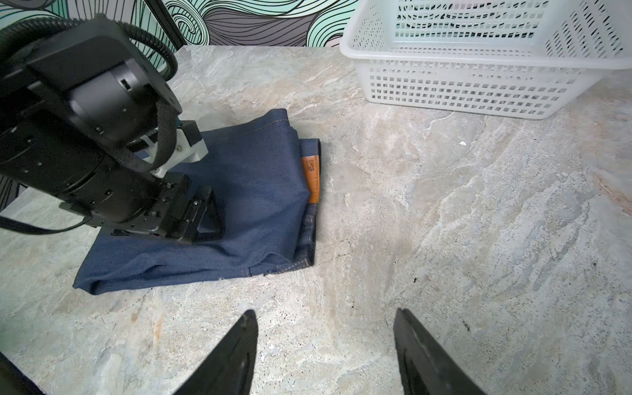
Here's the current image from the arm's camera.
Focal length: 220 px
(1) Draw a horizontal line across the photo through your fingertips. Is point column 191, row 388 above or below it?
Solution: below
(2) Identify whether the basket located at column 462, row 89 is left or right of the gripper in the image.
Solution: right
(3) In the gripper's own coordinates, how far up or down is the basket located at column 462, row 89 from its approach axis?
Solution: 0.074 meters up
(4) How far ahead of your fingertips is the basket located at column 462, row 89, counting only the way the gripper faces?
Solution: 0.284 meters
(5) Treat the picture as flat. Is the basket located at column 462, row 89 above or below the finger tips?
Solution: above
